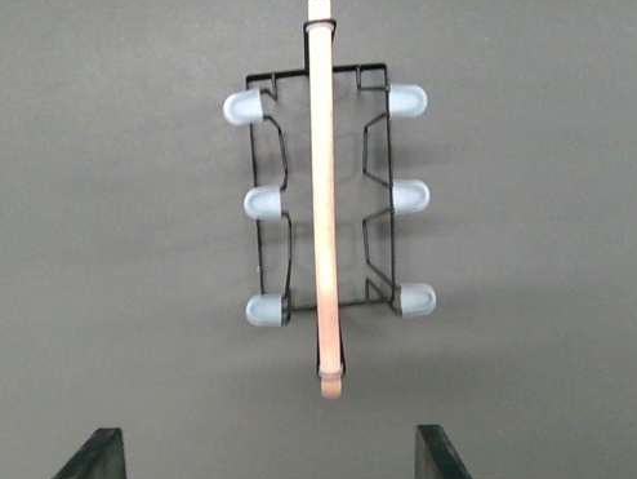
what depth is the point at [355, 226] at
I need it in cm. About 49.5 centimetres.
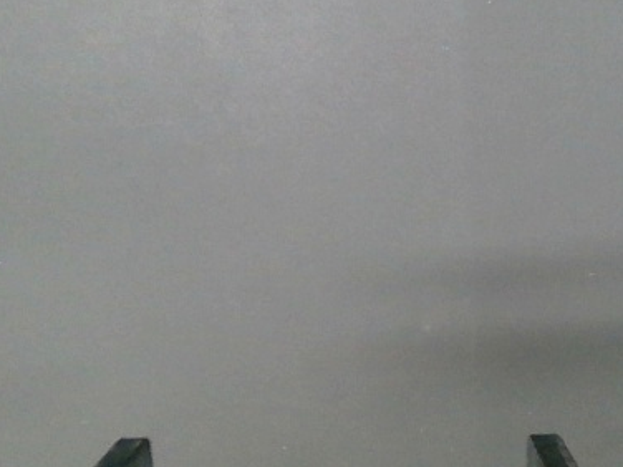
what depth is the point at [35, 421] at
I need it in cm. About 65.0 centimetres.
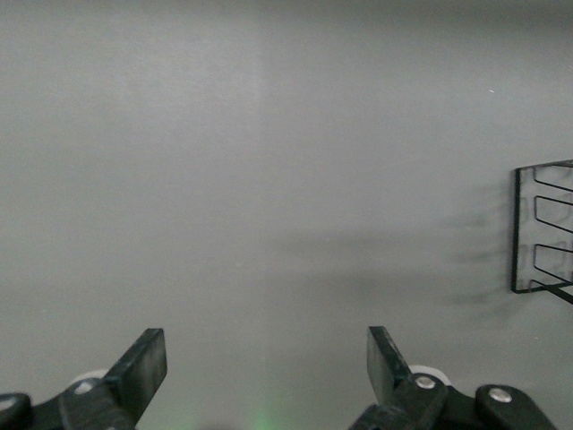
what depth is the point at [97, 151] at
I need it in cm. About 54.5 centimetres.
